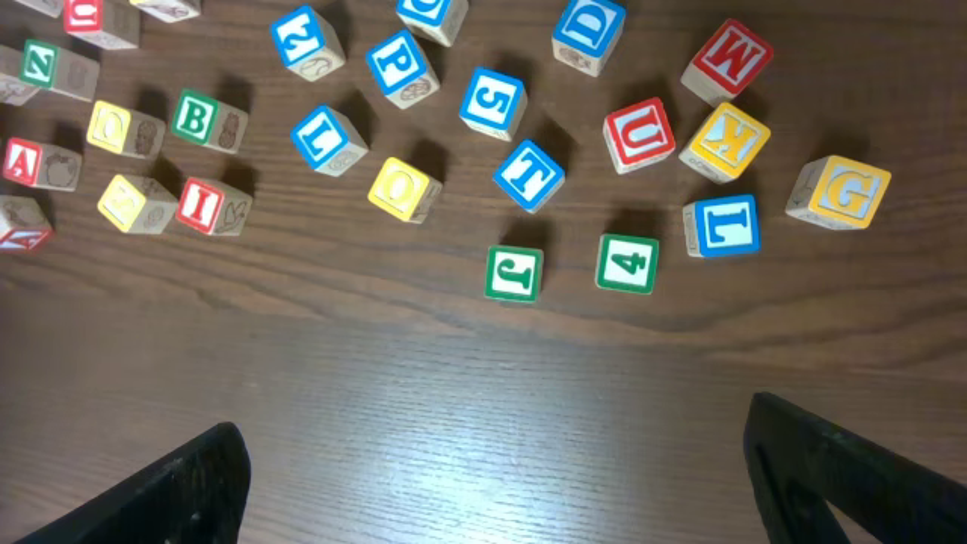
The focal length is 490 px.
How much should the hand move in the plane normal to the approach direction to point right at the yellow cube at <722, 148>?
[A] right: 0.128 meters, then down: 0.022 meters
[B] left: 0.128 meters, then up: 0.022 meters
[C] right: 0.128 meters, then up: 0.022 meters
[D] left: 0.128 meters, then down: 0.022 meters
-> C
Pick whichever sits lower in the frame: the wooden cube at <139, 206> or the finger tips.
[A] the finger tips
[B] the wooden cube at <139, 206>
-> A
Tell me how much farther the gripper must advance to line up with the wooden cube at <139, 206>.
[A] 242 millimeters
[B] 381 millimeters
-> A
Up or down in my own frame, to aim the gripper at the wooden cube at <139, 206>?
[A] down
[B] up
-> A
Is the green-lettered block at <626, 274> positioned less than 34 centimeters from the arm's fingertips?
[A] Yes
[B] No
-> A
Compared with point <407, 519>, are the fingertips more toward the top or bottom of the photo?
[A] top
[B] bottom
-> A
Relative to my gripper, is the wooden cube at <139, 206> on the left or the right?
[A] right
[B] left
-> B
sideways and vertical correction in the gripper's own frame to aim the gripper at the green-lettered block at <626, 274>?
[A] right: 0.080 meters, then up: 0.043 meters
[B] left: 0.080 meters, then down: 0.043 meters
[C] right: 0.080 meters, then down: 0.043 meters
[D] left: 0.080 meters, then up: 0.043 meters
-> C
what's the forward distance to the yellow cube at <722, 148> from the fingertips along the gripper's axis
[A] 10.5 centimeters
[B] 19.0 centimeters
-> B
